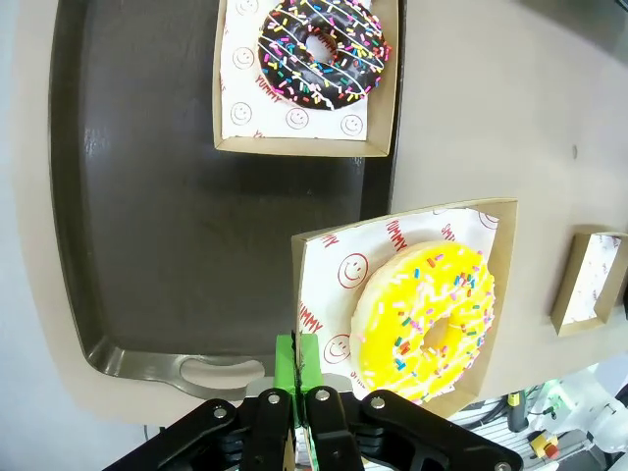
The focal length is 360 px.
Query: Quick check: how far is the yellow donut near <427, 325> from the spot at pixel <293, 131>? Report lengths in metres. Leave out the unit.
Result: 0.182
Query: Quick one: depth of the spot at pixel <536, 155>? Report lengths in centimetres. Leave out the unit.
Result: 32.1
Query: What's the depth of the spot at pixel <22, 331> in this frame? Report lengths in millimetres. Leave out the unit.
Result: 296
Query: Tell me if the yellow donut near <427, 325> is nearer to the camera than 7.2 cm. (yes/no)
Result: no
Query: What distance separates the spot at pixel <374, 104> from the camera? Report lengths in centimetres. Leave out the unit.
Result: 26.5
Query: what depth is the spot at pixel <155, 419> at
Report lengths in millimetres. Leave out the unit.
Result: 354
